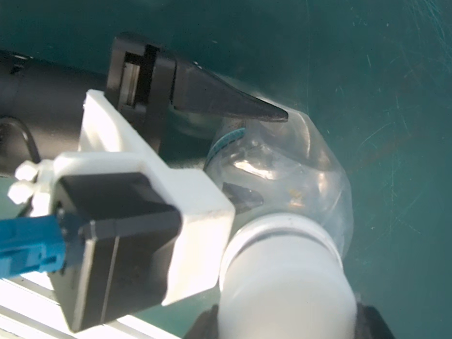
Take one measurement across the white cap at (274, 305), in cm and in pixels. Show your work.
True size ~ 3.8 cm
Opposite edges: (220, 301), (356, 312)
Apparent size = sqrt((356 - 220)**2 + (312 - 301)**2) = 136 px
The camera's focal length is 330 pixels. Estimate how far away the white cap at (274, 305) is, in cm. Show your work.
Depth = focal length * true size / apparent size = 330 * 3.8 / 136 = 9.2 cm
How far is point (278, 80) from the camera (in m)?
0.25
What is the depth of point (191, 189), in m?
0.10
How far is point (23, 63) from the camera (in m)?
0.15
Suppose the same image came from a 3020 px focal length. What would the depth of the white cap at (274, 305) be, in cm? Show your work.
Depth = focal length * true size / apparent size = 3020 * 3.8 / 136 = 84.4 cm
